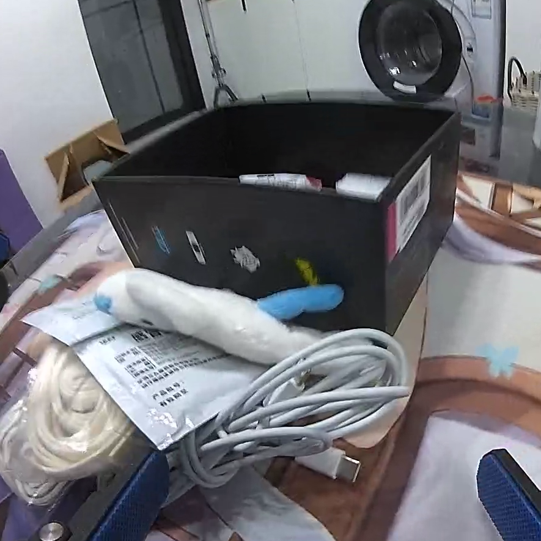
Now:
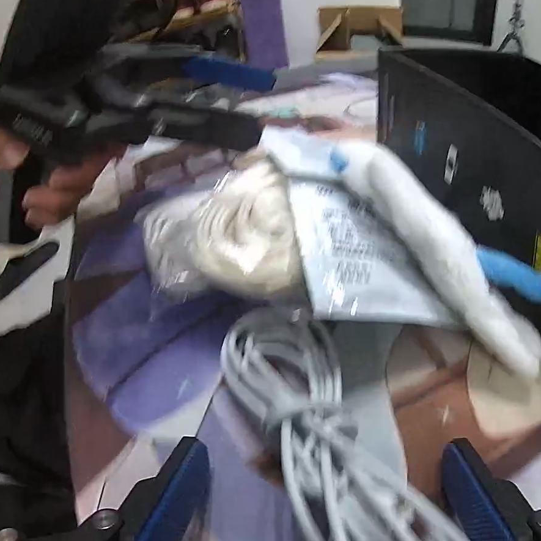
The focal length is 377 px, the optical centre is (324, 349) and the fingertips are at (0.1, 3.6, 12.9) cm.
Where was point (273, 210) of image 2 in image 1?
[78, 384]
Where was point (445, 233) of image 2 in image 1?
[223, 307]
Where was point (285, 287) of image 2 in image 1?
[123, 443]
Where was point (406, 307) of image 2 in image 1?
[232, 391]
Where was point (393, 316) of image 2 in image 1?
[224, 405]
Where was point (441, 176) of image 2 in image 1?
[196, 261]
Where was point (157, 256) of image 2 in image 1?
[11, 483]
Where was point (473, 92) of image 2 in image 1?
[183, 174]
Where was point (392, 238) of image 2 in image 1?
[185, 342]
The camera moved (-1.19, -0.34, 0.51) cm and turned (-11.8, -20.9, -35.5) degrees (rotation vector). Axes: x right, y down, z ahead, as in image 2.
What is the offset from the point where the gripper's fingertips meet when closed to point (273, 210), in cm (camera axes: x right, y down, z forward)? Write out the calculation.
In image 1: (78, 384)
Lens distortion: too large to triangulate
Depth ≈ 14.3 cm
Right of the camera ≈ -2.0 cm
Down from the camera ≈ -5.6 cm
From the fingertips = (right, down, depth) - fingertips = (-2.0, -5.6, 14.3) - (0.1, 3.6, 12.9) = (-2.1, -9.2, 1.4) cm
Would the fingertips close on that exact spot? no
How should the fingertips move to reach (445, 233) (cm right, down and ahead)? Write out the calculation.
In image 1: (223, 307)
Lens distortion: too large to triangulate
Depth ≈ 12.1 cm
Right of the camera ≈ 4.2 cm
Down from the camera ≈ -4.0 cm
From the fingertips = (right, down, depth) - fingertips = (4.2, -4.0, 12.1) - (0.1, 3.6, 12.9) = (4.1, -7.6, -0.8) cm
Would the fingertips close on that exact spot? no
